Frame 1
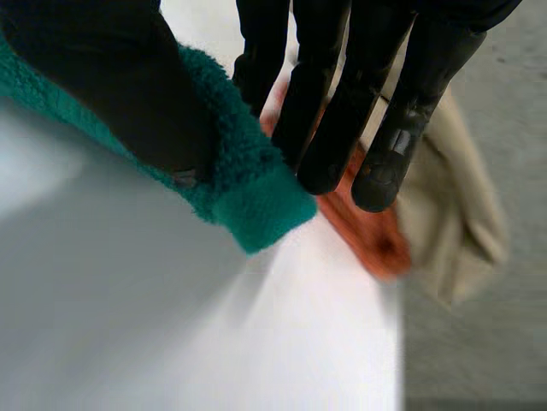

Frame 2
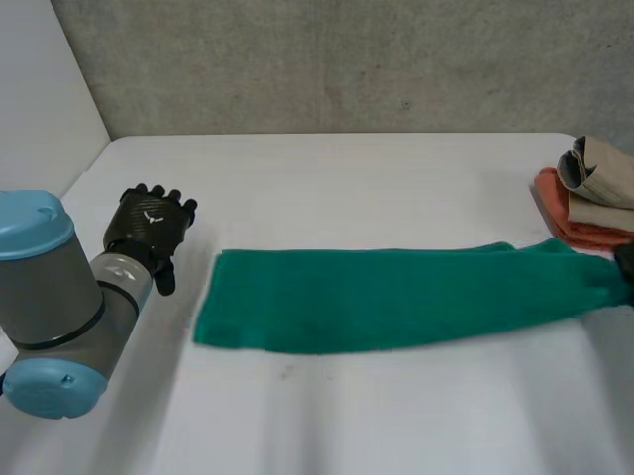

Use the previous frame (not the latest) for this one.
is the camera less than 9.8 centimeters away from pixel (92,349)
nope

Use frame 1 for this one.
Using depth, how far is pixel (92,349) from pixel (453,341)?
around 102.9 centimeters

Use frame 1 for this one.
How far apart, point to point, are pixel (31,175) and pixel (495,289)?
around 94.1 centimeters

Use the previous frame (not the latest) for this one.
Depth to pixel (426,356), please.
around 99.2 centimeters

